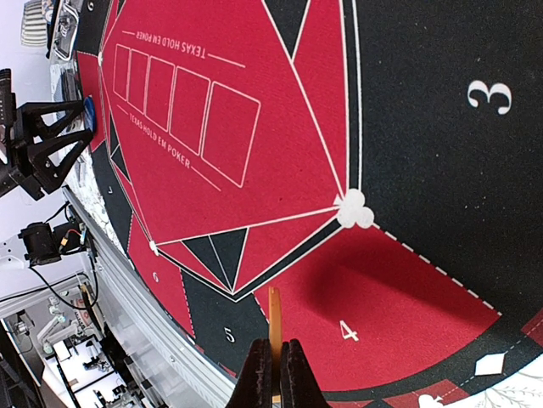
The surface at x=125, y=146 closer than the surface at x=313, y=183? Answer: No.
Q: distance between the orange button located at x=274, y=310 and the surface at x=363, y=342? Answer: About 55 millimeters.
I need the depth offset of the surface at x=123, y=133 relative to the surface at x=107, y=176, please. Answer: About -66 millimeters.
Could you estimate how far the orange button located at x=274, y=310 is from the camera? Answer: About 99 millimeters.
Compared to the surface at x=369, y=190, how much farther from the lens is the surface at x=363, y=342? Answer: About 21 millimeters.
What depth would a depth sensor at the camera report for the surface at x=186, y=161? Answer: About 173 millimeters.
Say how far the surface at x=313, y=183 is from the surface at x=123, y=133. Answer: About 199 millimeters.
